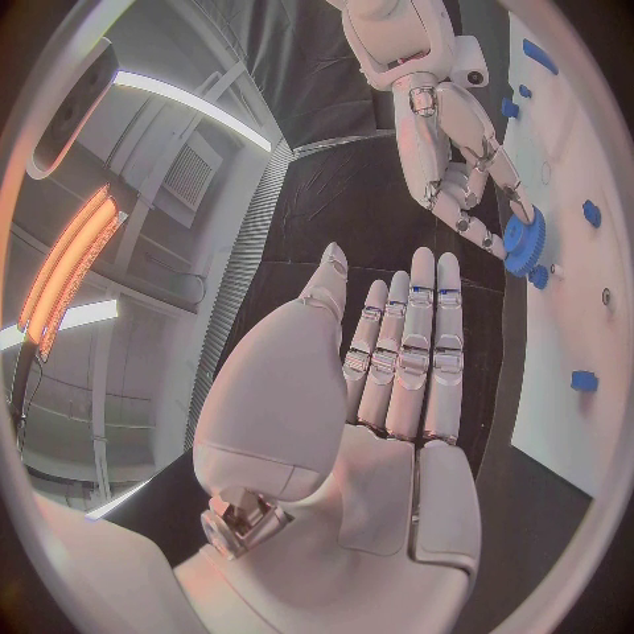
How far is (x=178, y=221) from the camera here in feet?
5.093

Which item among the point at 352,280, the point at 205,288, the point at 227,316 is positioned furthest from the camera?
the point at 205,288

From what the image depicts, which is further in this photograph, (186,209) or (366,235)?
(186,209)

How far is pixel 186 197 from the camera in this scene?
1.557 meters

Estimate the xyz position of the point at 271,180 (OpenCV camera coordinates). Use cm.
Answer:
(-42.4, -96.1, 135.6)

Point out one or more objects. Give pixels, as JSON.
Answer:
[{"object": "gear", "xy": [525, 243]}]

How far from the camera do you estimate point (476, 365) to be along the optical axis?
51.5 centimetres

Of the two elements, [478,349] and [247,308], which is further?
[247,308]

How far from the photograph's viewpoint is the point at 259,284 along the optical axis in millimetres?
1104

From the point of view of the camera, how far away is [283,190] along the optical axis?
122.7 centimetres

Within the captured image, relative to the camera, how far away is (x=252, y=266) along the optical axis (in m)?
1.191

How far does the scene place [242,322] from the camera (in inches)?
43.38

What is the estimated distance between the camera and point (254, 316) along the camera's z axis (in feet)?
3.476

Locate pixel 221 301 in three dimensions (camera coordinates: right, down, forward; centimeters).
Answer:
(-77.9, -10.6, 129.0)

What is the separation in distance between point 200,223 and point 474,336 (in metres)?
2.508

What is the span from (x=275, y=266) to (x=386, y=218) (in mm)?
674

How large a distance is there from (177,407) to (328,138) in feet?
7.158

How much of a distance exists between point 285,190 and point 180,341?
1462 millimetres
